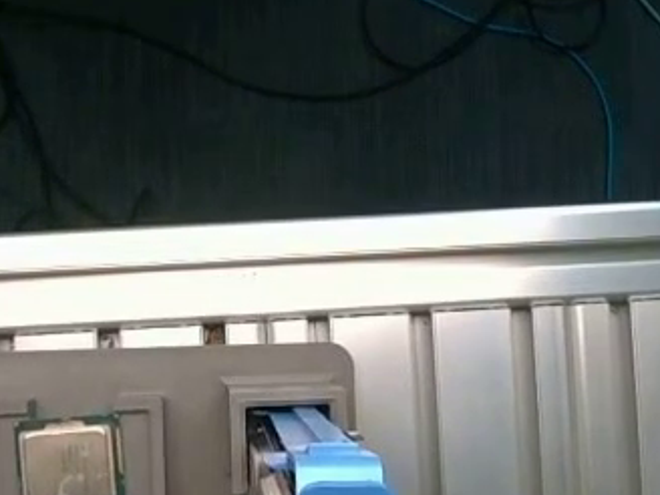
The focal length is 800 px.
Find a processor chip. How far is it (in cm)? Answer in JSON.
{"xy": [71, 481], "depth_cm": 28.1}
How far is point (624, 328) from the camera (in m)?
0.314
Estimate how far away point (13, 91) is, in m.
1.130
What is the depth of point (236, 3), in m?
1.147
